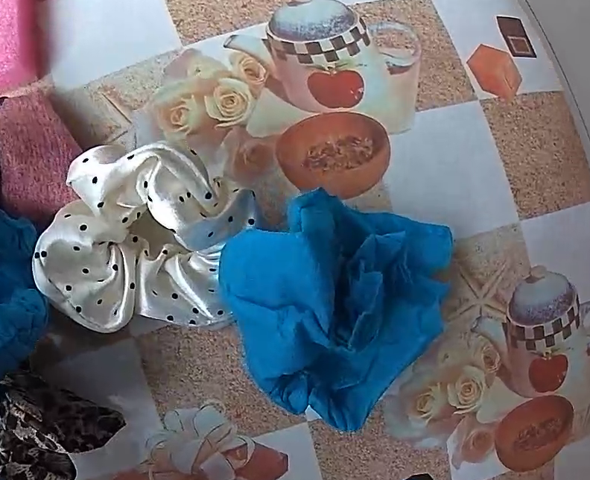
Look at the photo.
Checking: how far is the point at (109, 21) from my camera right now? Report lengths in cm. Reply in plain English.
From the lens, the point at (109, 21) is about 20.4 centimeters away.

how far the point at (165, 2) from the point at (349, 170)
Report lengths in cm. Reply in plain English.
The point at (349, 170) lies at a distance from the point at (165, 2) of about 12.4 centimeters.

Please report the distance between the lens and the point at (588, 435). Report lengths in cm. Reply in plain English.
In this image, the depth of the point at (588, 435) is roughly 21.1 centimeters.

